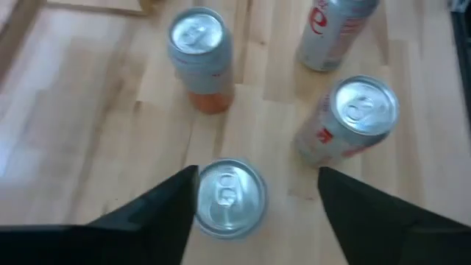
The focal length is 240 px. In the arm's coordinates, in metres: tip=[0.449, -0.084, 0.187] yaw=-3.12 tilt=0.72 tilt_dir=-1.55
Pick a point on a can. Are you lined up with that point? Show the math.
Can: at (224, 198)
Going straight down, the gripper lands at: (252, 195)
Offset right in the picture ≈ -0.021 m
Offset up in the picture ≈ -0.002 m
Picture right, in the arm's axes = (cos(yaw), sin(yaw)) = (cos(-3.12), sin(-3.12)) = (-1.000, -0.022)
Picture up, in the arm's axes = (-sin(yaw), cos(yaw)) = (0.022, -1.000)
Move = offset right × picture right + offset up × picture up = -0.021 × (-1.000, -0.022) + (-0.002) × (0.022, -1.000) = (0.021, 0.002) m
New position = tip + move = (0.449, -0.084) + (0.021, 0.002) = (0.470, -0.082) m
Length of the move = √(0.021² + 0.002²) = 0.021 m
Lined up (within 0.02 m)? 0.021 ≥ 0.02, so no
